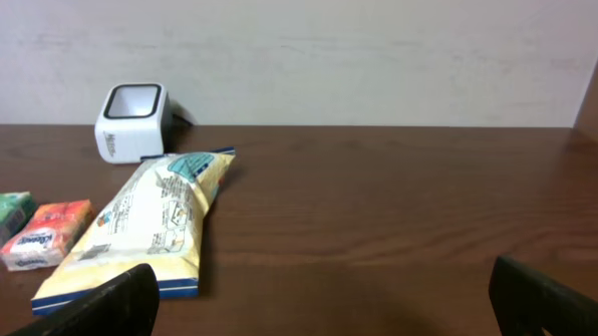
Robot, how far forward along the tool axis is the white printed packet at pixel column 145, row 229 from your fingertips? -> About 0.181 m
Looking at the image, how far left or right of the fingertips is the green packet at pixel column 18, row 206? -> 0.322 m to the left
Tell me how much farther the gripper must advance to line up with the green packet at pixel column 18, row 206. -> About 0.224 m
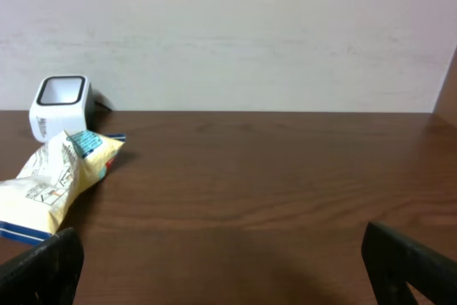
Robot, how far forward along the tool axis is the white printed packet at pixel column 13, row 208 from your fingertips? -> About 0.143 m
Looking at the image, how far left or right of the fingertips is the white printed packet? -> 0.198 m to the left
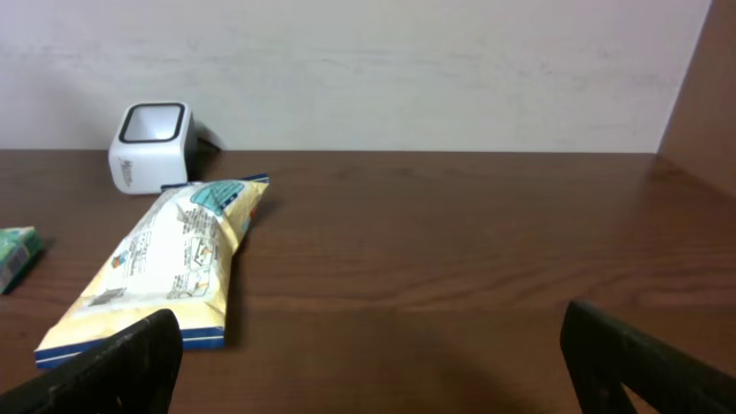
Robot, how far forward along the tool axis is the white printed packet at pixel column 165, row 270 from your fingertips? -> About 0.180 m
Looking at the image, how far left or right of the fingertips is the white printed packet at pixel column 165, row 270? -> 0.164 m to the left
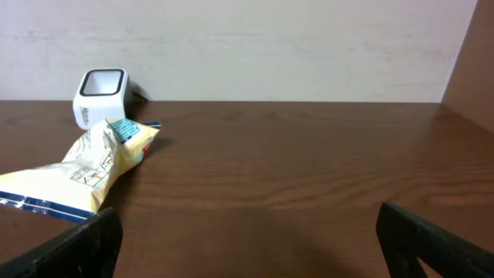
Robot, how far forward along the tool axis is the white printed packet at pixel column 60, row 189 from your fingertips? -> About 0.144 m
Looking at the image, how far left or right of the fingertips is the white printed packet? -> 0.197 m to the left
